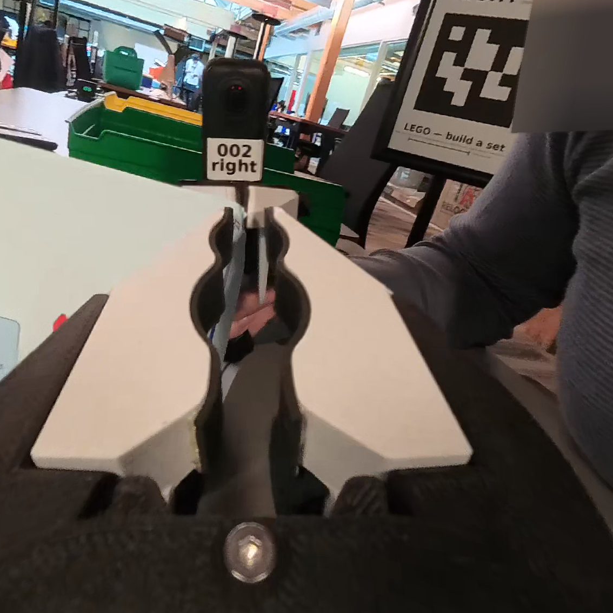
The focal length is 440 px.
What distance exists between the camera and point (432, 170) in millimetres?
743

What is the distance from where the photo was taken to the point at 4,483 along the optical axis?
2.33 inches

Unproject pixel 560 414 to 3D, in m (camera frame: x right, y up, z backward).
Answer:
(0.191, -0.077, -0.375)

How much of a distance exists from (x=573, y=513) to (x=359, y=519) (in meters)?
0.030

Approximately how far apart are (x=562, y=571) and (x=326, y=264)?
0.067 metres

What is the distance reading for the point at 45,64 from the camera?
12.058 ft

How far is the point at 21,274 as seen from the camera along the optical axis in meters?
0.140

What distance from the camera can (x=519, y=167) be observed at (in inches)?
13.40

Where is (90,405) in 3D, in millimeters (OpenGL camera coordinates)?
(-36, -16, -70)

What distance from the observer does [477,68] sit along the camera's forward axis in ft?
2.218

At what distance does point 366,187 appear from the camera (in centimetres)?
113.4

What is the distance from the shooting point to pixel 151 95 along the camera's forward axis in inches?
138.56

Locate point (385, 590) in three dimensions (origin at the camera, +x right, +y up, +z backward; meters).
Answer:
(0.008, -0.030, -0.053)

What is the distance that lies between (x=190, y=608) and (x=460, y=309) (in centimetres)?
38.7

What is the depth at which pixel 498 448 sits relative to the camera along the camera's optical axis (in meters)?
0.073
